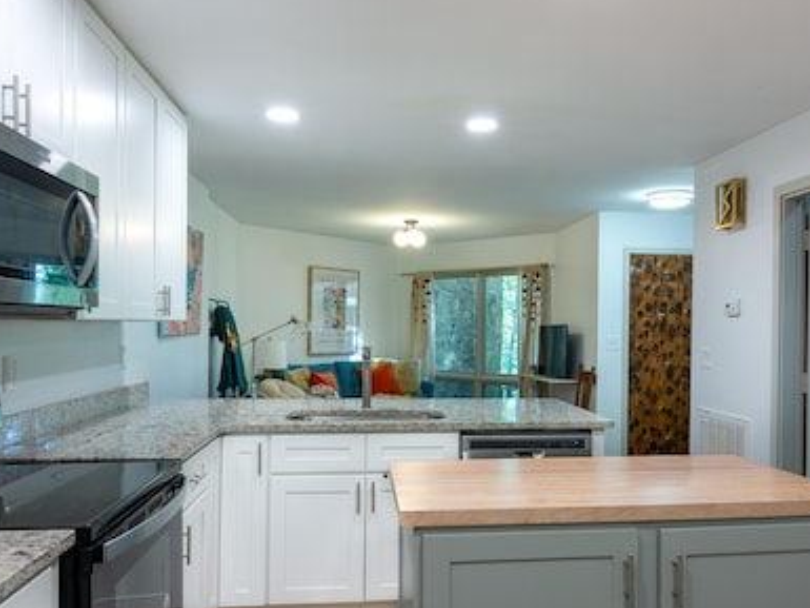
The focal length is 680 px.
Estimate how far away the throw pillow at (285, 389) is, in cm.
572.3
